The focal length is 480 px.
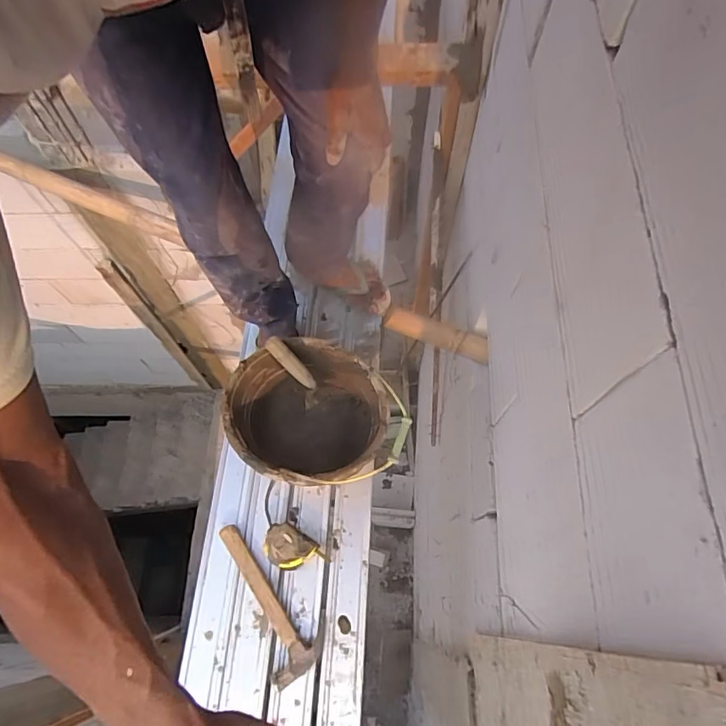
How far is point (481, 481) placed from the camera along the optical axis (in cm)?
102.5

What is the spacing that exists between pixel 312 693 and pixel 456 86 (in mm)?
1444

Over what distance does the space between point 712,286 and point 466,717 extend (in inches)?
40.73

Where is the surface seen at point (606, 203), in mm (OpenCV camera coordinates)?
(256, -167, 508)

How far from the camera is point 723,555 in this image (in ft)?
1.028

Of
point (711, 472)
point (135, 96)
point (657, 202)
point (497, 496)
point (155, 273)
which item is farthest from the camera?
point (155, 273)

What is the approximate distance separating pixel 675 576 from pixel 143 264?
80.41 inches

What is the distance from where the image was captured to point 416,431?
282.5 cm

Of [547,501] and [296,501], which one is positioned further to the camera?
[296,501]

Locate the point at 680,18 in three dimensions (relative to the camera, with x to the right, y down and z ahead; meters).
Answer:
(0.255, -0.277, 0.389)

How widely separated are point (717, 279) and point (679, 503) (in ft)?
0.538

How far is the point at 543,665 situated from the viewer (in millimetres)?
592

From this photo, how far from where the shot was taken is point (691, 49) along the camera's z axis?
1.227 feet

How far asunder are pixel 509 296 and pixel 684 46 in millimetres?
517

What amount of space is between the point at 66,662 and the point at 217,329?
2.258m

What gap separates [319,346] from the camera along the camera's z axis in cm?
91.9

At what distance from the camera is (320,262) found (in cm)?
109.9

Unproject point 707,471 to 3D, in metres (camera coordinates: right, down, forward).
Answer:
(0.236, 0.075, 0.331)

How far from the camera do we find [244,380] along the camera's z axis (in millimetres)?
929

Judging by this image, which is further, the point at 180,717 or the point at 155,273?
the point at 155,273

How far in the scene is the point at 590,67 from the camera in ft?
1.832

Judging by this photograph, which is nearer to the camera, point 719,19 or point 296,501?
point 719,19

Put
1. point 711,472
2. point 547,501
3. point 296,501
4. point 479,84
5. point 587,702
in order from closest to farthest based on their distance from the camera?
1. point 711,472
2. point 587,702
3. point 547,501
4. point 296,501
5. point 479,84
